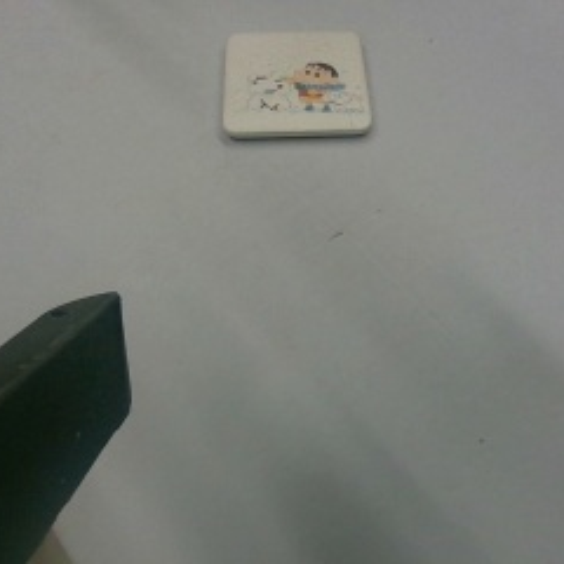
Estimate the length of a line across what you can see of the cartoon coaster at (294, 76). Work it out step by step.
True size ≈ 5.6 cm
Edge pixels: (226, 85), (365, 85)
Apparent size = 365 - 226 = 139 px
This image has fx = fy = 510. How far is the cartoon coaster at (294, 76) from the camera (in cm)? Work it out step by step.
Depth = focal length × true size / apparent size = 510 × 5.6 / 139 = 20.5 cm
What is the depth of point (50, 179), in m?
0.19
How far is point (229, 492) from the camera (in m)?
0.14
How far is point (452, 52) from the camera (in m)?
0.22
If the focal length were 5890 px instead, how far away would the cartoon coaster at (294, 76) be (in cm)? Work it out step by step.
Depth = focal length × true size / apparent size = 5890 × 5.6 / 139 = 237.3 cm
